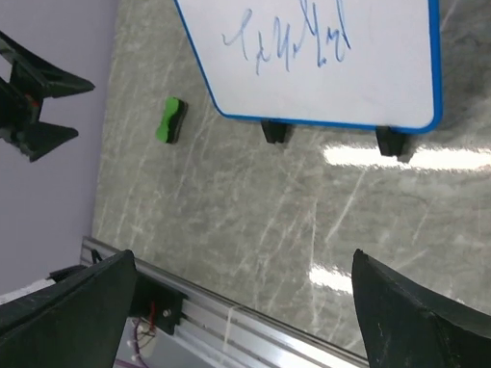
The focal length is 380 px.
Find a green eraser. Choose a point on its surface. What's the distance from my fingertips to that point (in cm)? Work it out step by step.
Where the fingertips would meet: at (241, 260), depth ≈ 14.9 cm
Green eraser: at (175, 108), depth ≈ 59.4 cm
Forward = object depth - fingertip depth = 59.4 - 14.9 = 44.5 cm
Right of the fingertips ≈ -12.0 cm
Down from the fingertips ≈ -18.3 cm
Straight-line distance = √(forward² + right² + down²) = √(44.5² + (-12.0)² + (-18.3)²) = 49.6 cm
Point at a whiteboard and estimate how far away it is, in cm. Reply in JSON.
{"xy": [340, 55], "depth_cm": 32.9}
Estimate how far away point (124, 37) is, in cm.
76.9
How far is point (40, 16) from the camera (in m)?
0.735
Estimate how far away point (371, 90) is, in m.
0.328
